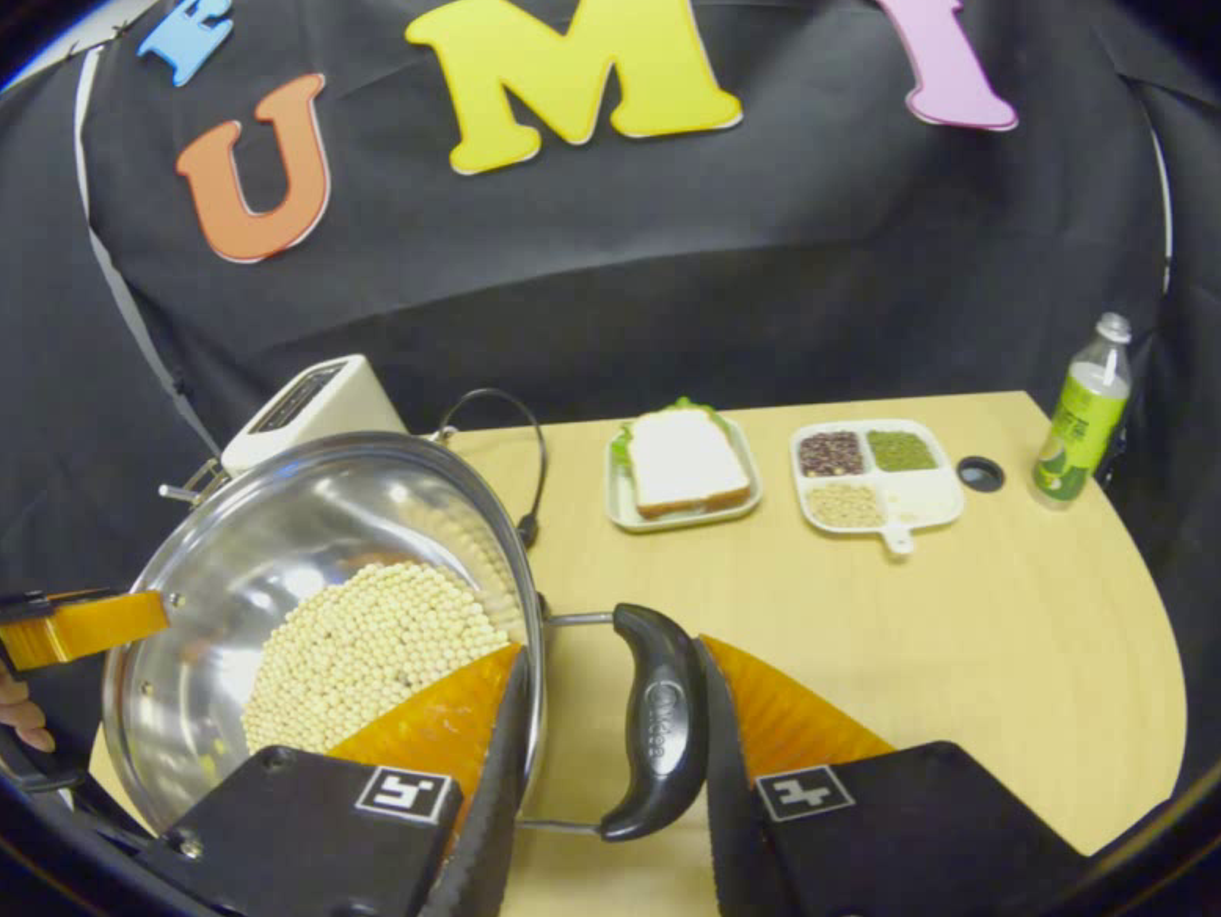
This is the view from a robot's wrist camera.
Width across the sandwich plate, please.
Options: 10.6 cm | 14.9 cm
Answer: 14.9 cm
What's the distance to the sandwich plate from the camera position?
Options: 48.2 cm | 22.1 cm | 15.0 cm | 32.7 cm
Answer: 48.2 cm
